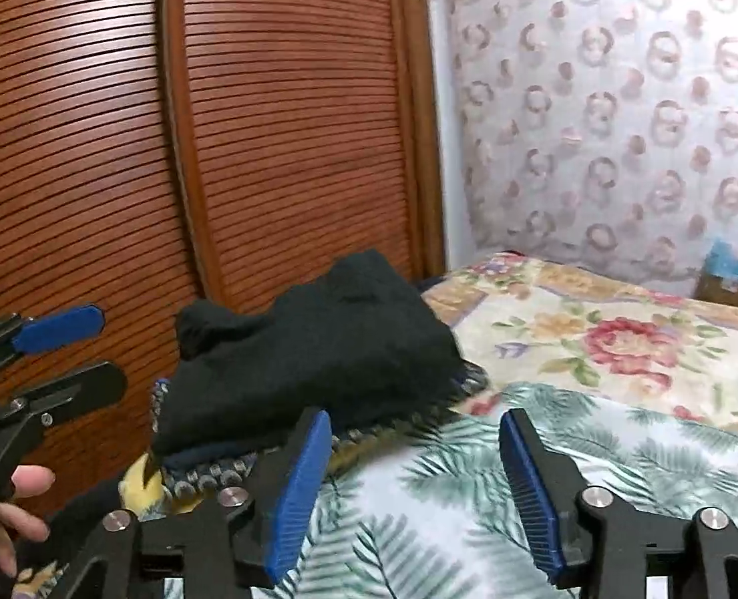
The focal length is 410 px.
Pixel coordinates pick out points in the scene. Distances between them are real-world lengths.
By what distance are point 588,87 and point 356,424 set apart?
1835 mm

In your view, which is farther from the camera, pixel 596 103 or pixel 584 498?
pixel 596 103

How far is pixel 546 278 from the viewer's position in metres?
1.189

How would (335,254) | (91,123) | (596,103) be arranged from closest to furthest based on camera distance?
(91,123), (335,254), (596,103)

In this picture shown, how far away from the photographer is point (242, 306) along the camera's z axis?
0.903 metres

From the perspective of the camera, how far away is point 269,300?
95.7 centimetres

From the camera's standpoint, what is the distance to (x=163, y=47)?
0.638 m

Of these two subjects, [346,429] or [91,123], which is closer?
[346,429]

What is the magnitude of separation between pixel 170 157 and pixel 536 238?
1712 millimetres

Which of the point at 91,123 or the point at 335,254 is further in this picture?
the point at 335,254

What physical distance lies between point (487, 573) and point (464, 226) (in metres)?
2.123

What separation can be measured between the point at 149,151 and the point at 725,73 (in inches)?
77.64

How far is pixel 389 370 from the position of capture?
309 mm

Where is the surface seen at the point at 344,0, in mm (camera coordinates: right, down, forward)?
(-86, -788, 889)

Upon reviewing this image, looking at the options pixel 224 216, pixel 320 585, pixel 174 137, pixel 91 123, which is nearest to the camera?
pixel 320 585

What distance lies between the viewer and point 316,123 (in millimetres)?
947

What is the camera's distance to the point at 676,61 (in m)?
1.152

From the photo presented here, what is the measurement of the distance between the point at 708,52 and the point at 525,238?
4.309ft

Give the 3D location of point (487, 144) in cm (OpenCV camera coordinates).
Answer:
(57.8, -78.6, 192.9)

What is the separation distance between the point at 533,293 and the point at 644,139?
1.010 meters

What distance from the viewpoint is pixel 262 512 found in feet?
0.251

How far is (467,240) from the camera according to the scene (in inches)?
87.59

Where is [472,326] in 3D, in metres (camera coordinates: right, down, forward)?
(0.250, 0.066, 0.984)
